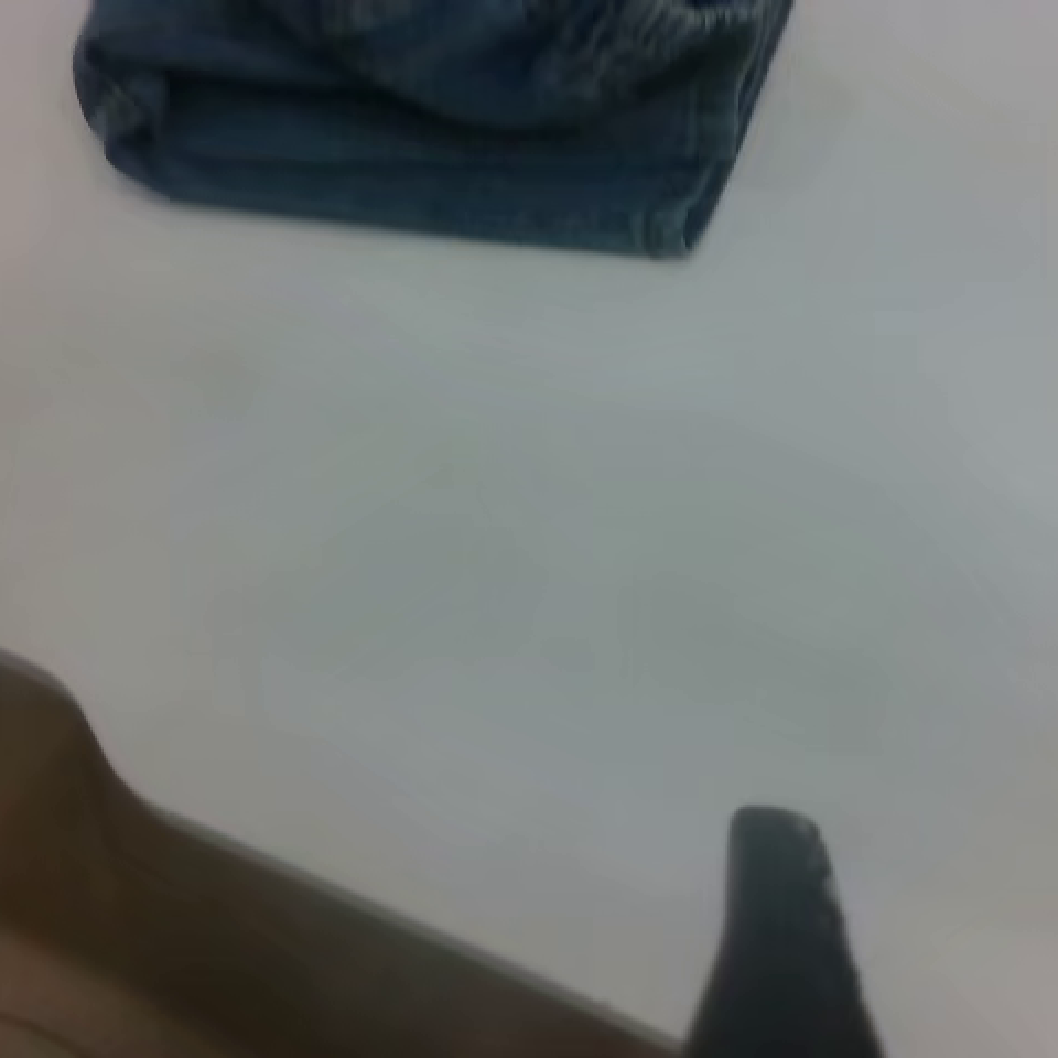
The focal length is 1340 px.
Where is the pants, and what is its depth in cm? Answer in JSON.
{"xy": [441, 122], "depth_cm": 54.1}
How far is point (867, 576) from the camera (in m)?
0.46
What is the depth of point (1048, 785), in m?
0.42
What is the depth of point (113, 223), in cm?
53.5
